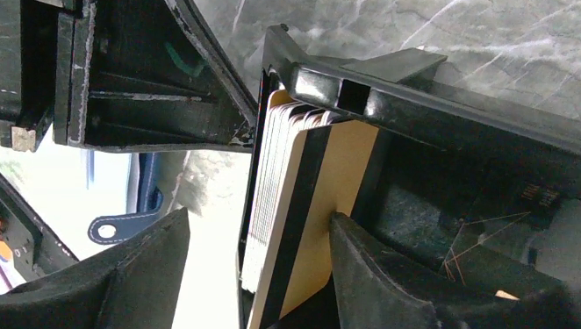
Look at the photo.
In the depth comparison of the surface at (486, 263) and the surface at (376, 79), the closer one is the surface at (376, 79).
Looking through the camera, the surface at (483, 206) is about 14.9 cm away.
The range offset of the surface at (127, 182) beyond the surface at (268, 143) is 11.3 cm.
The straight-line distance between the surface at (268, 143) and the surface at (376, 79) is 4.2 cm.
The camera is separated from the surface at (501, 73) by 14.1 cm.
